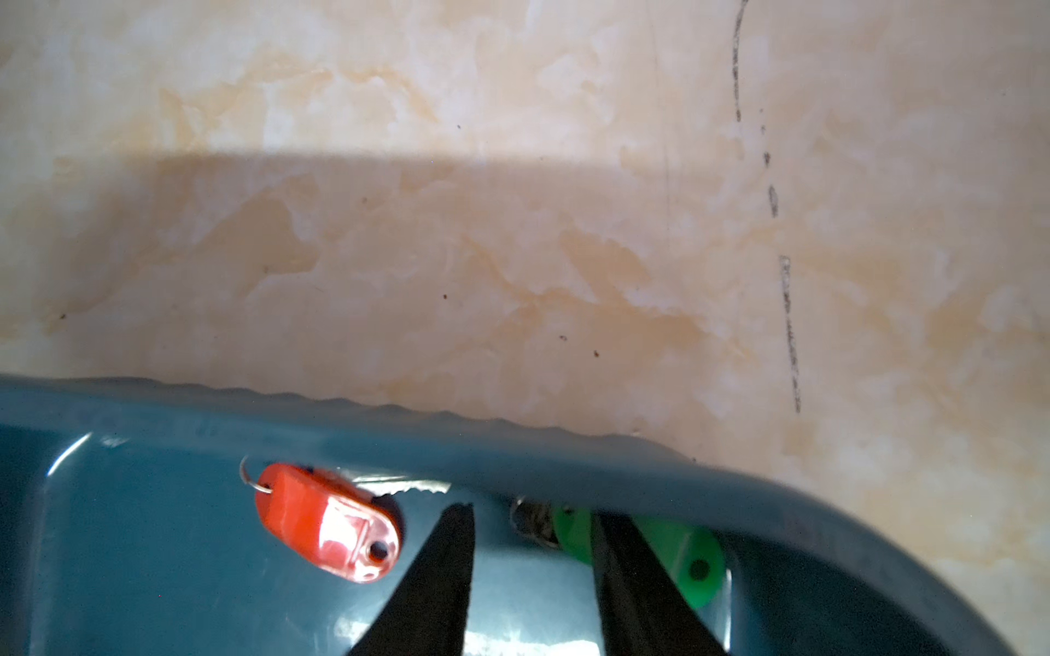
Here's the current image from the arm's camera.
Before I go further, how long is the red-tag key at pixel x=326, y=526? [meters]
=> 0.054 m
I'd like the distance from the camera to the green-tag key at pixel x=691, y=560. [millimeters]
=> 103 mm
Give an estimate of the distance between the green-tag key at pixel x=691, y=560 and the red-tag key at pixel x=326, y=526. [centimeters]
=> 10.6 cm
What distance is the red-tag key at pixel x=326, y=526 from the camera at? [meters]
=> 0.109 m
